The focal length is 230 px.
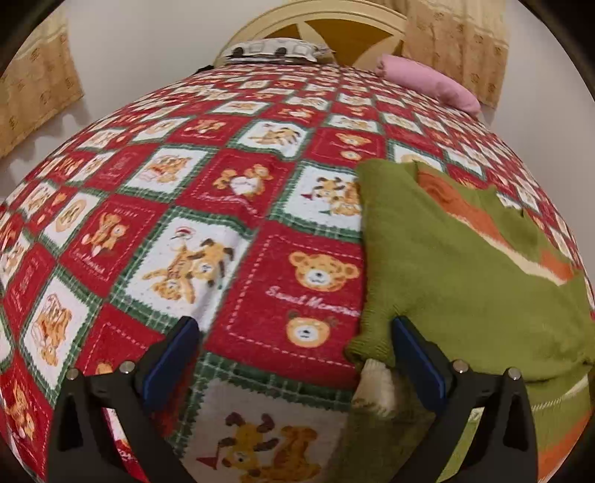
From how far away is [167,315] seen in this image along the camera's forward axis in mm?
114

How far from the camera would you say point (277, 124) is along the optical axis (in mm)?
271

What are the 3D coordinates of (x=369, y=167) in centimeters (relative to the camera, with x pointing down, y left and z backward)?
(-7.2, -6.5, -17.0)

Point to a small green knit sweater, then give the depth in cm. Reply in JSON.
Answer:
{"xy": [458, 268], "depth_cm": 11.6}

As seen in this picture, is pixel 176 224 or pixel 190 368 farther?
pixel 176 224

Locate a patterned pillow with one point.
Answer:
(275, 49)

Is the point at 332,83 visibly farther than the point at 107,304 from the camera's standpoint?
Yes

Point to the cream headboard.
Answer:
(319, 21)

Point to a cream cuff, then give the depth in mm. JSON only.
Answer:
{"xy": [375, 383], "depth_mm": 84}

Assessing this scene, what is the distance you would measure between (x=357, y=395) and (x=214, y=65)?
198.0 centimetres

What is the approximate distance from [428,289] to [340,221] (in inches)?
3.22

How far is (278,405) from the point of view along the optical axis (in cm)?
8.7

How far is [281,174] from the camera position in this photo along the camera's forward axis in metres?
0.199

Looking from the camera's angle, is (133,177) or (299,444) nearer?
(299,444)

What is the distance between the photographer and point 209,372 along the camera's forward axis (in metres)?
0.095

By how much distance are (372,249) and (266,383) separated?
0.310 ft

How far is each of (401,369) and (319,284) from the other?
2.60 inches

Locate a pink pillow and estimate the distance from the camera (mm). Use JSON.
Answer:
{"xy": [427, 80], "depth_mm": 668}

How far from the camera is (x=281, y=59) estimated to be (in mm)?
874

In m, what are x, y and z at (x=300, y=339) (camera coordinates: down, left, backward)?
(0.043, -0.005, -0.108)

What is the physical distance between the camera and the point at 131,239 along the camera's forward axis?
0.146 meters

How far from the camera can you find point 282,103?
0.346 metres
